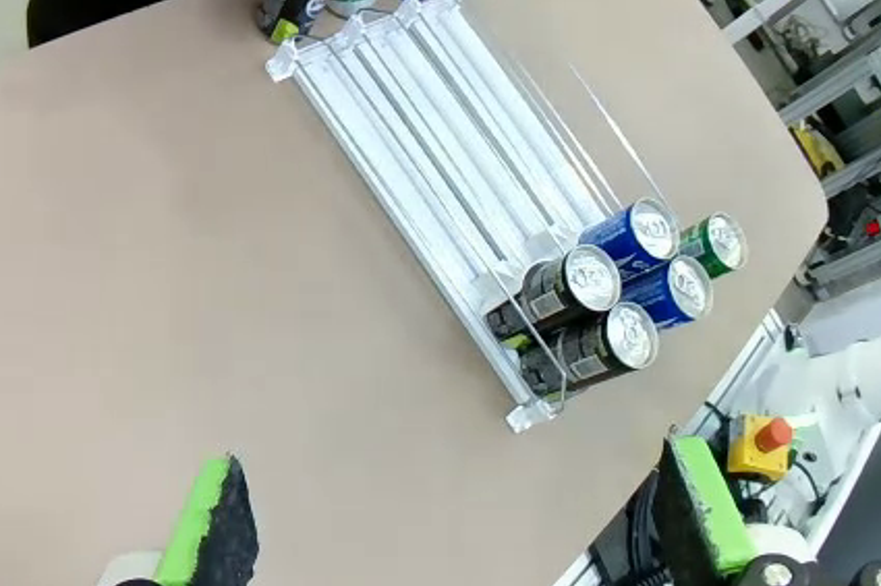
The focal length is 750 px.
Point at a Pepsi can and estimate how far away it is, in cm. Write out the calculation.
Location: (639, 235)
Endpoints: (619, 215), (650, 268)
Size in the image = sqrt((650 - 619)^2 + (268 - 215)^2) = 61 px
Physical size ≈ 4.8 cm
Distance from the camera = focal length * physical size / size in the image = 750 * 4.8 / 61 = 59.0 cm
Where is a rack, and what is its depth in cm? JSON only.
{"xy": [455, 139], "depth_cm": 68.4}
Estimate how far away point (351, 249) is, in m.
0.603
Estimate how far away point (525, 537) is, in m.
0.583
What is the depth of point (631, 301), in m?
0.593
